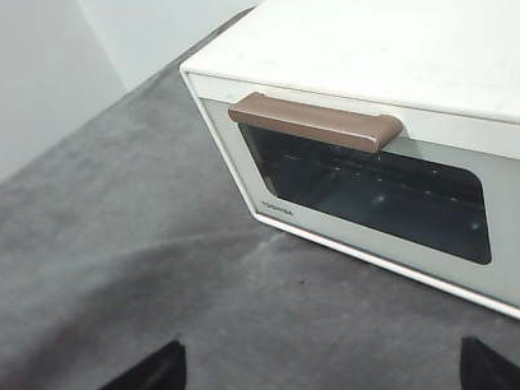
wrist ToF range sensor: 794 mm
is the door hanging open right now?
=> No, it's closed.
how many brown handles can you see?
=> There is one brown handle.
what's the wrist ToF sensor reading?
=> 794 mm
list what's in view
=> A white Toshiba toaster oven with a brown handle on a grey cloth surface, a white wall behind it, and dark gripper tips at the bottom edge.
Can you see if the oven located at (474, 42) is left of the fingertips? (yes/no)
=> no
